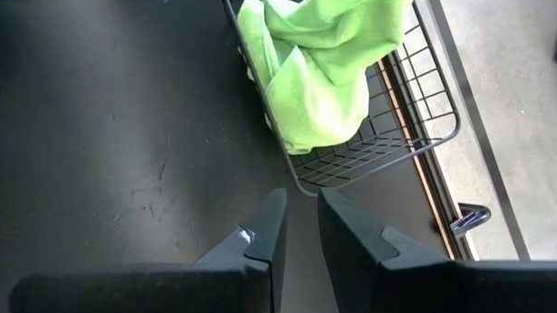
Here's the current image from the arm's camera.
less depth (the spot at (338, 27) vs the spot at (289, 260)): the spot at (338, 27)
nearest to cam (the spot at (294, 66)|the spot at (264, 260)): the spot at (264, 260)
the spot at (230, 124) z-depth: 40.9 centimeters
the spot at (464, 17) observed depth: 167.0 centimeters
